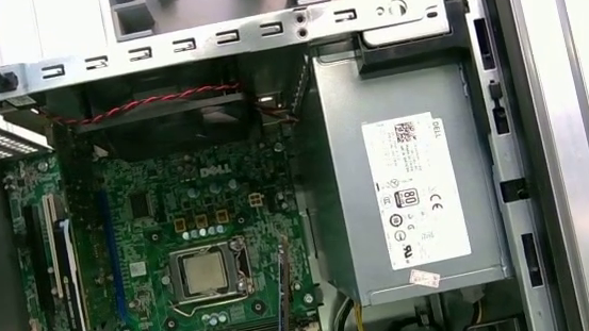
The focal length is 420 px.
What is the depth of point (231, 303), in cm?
35.8
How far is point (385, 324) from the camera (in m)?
0.366
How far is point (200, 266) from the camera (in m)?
0.354
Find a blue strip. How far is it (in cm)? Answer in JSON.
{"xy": [109, 231], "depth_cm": 35.0}
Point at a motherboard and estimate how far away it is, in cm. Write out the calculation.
Location: (149, 258)
Opposite edges: (25, 292), (306, 256)
Apparent size = sqrt((306 - 25)**2 + (292 - 256)**2) = 283 px
Physical size ~ 24.1 cm
Distance from the camera = focal length * physical size / apparent size = 420 * 24.1 / 283 = 35.8 cm
